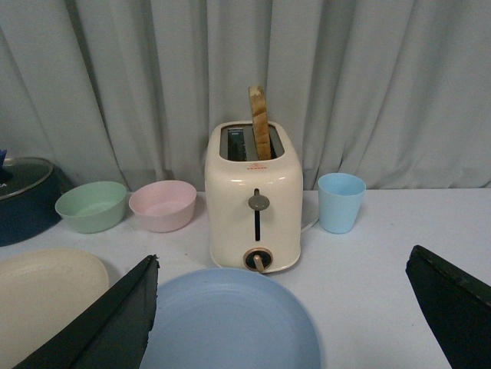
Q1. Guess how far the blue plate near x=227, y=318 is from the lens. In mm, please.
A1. 370mm.

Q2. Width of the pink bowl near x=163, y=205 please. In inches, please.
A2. 4.4in.

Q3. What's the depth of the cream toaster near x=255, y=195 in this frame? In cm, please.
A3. 35.6cm.

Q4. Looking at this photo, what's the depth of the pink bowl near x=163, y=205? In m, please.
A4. 0.591m.

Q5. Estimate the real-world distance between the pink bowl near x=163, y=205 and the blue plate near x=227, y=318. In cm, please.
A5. 28.9cm.

